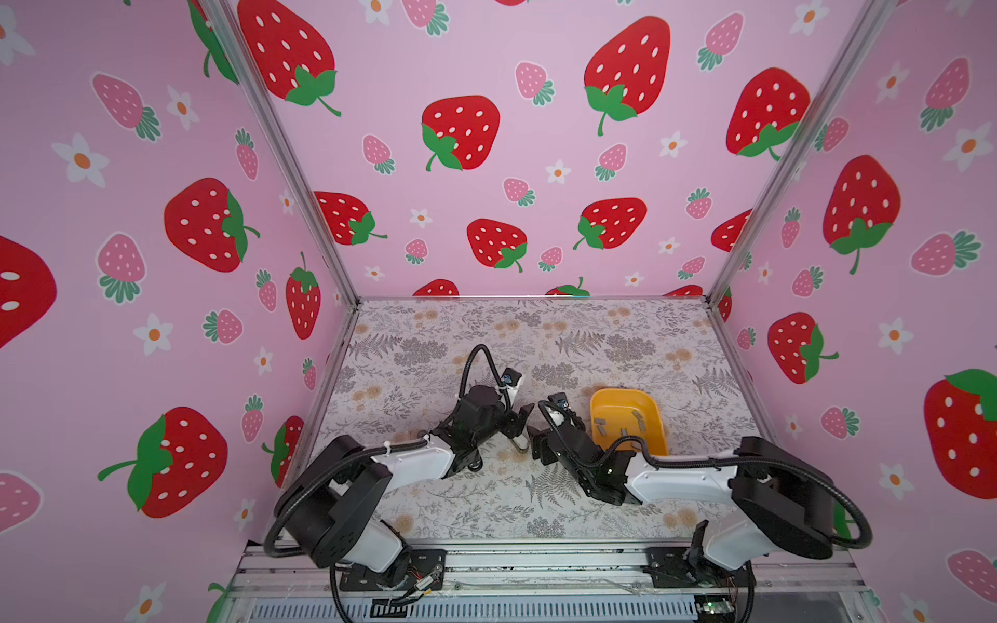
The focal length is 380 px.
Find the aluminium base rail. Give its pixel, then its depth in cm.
(599, 582), 74.3 cm
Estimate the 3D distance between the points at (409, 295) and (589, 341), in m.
0.612
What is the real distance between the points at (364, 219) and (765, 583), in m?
1.252
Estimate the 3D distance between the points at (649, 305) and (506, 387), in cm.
68.4
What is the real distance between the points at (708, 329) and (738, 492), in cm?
81.7
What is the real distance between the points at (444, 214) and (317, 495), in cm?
79.1
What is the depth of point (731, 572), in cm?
62.9
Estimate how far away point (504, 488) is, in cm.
86.2
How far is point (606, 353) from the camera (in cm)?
110.5
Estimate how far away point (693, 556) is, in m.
0.656
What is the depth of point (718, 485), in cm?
48.5
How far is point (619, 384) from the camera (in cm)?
103.6
